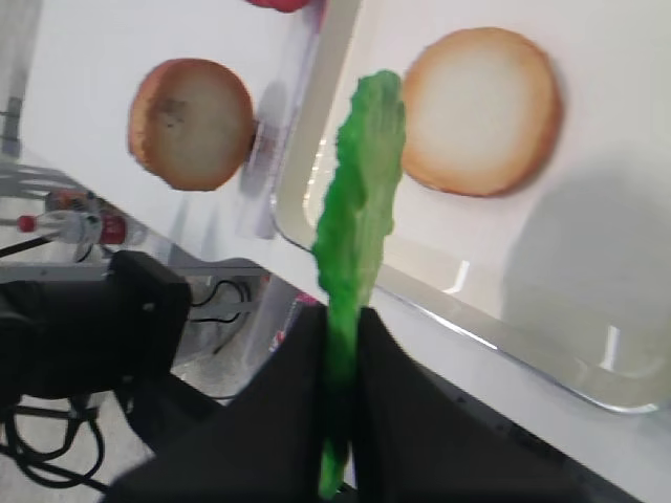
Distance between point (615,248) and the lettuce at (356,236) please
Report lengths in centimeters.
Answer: 20.3
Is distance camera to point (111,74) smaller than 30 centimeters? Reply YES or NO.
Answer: NO
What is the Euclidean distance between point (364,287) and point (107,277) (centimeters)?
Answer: 43.0
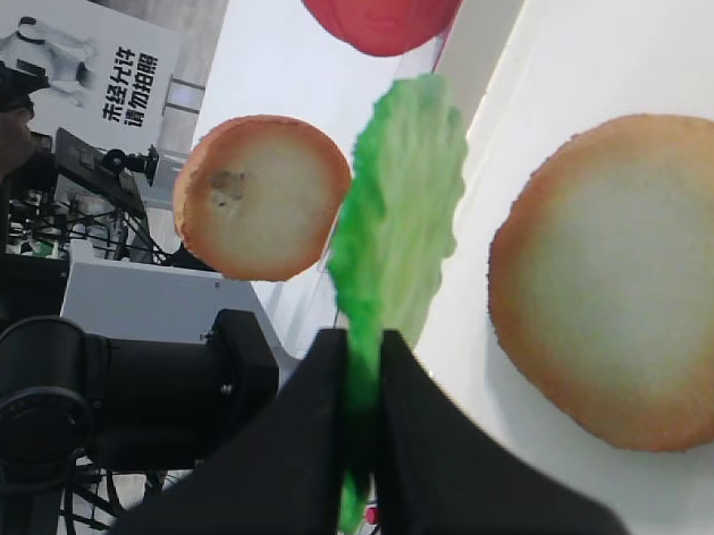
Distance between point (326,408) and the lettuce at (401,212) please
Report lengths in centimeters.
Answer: 5.0
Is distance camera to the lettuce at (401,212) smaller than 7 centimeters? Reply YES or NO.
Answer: NO
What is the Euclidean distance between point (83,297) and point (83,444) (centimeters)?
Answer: 48.4
